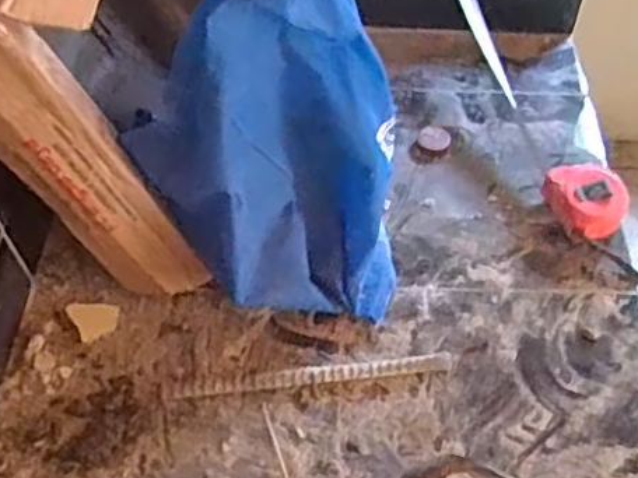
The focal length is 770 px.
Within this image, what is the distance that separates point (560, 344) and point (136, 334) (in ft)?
1.31

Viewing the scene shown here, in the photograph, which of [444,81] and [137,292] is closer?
[137,292]

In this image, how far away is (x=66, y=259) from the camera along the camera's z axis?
782 mm

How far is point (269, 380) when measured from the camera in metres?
0.69

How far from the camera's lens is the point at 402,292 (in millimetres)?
756

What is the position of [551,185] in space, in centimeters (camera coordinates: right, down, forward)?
(24.5, -5.7, 79.5)

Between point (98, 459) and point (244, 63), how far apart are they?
0.35m

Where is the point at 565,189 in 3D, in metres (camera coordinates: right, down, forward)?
(0.255, -0.052, 0.781)

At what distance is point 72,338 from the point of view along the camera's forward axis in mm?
718

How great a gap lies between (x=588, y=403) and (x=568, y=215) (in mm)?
198

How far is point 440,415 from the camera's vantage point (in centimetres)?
66.9

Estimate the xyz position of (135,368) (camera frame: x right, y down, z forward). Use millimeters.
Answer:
(-166, 118, 708)

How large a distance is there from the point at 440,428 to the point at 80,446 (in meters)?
0.31

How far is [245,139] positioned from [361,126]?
0.10 m

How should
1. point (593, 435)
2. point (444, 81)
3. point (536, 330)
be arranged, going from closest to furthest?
1. point (593, 435)
2. point (536, 330)
3. point (444, 81)

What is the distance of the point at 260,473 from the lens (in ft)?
2.10

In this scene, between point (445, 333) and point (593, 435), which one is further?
point (445, 333)

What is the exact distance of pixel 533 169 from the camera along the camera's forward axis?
2.821 feet

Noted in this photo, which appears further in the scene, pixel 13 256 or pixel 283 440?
pixel 13 256

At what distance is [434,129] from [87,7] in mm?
431

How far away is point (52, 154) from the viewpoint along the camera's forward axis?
616mm

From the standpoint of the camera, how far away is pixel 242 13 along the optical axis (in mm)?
602

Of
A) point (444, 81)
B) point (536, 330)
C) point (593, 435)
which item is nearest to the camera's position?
point (593, 435)
